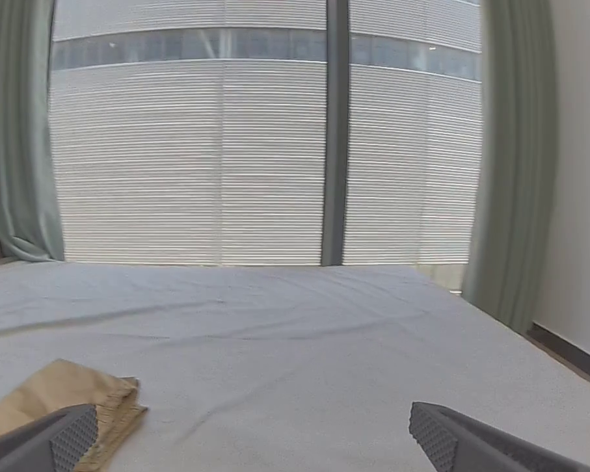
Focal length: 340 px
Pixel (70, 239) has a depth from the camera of 143 cm.
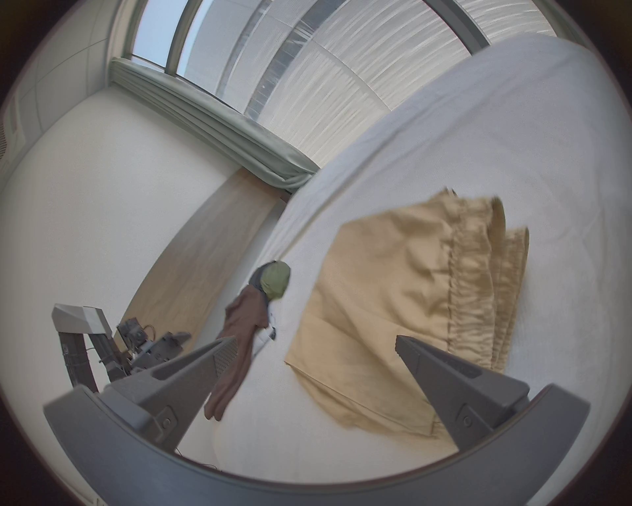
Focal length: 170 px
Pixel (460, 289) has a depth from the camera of 9 cm.
